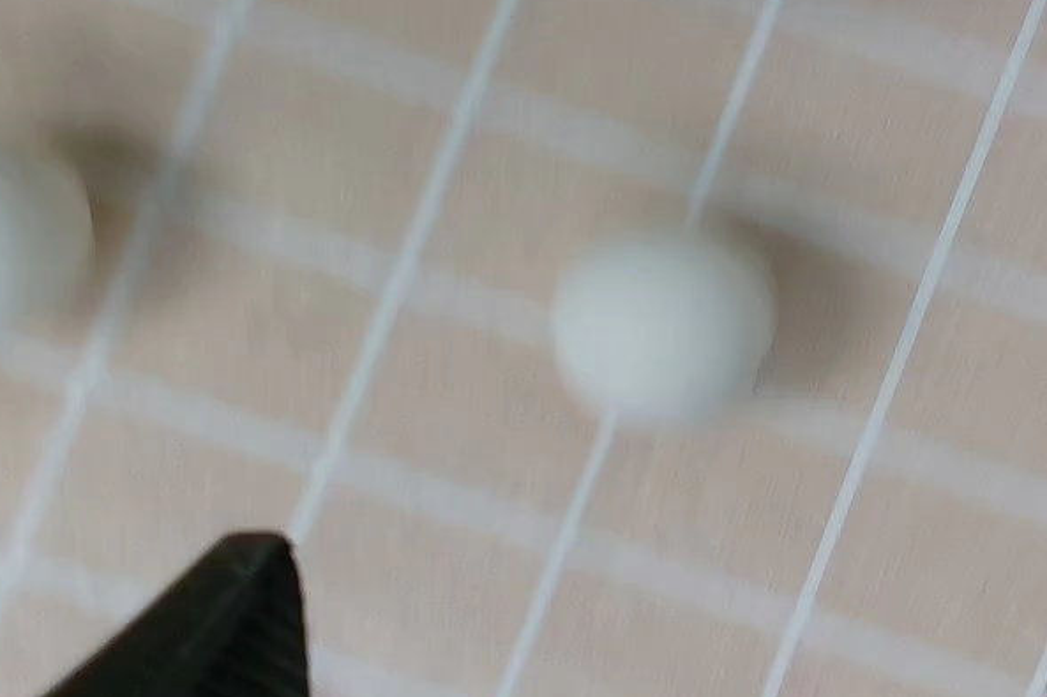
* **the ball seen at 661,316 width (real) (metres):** 0.038
